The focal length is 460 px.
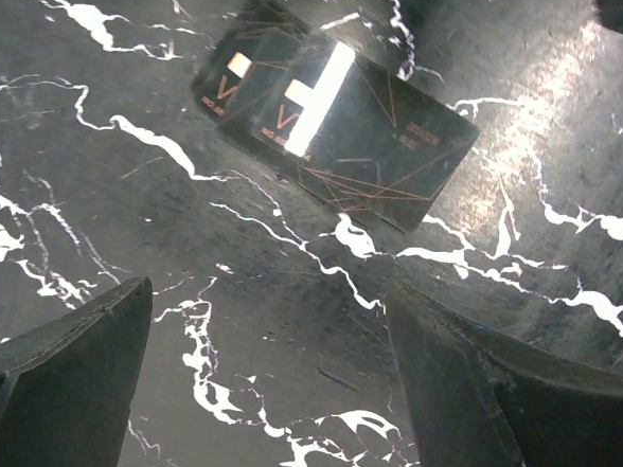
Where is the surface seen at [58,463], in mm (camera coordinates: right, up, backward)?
(-48, -44, -82)

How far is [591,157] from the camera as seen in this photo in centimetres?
20.3

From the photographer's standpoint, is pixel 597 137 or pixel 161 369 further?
pixel 161 369

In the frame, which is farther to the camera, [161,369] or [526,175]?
[161,369]

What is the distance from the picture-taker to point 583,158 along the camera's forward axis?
0.20 metres

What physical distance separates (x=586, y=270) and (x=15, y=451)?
218 mm

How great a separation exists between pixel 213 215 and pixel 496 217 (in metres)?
0.13

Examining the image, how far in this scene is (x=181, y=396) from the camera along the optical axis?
8.96 inches

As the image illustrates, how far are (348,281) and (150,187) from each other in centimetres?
10.5

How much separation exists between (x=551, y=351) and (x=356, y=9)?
0.17 metres

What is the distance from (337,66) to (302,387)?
0.494 feet

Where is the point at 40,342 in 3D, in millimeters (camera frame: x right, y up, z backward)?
(-54, -22, -87)

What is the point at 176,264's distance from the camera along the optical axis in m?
0.22

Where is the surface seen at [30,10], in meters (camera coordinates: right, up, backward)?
(-0.138, 0.110, -0.213)

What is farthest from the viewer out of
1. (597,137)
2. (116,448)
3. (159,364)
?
(159,364)

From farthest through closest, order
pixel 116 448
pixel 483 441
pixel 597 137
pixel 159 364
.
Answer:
pixel 159 364 > pixel 597 137 > pixel 116 448 > pixel 483 441

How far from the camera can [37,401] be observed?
0.246ft

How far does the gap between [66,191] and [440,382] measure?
0.20 metres

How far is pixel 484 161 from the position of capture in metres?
0.21

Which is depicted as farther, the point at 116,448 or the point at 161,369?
the point at 161,369

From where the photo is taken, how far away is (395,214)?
209 mm

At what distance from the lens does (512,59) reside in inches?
7.92

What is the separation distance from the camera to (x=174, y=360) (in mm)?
226
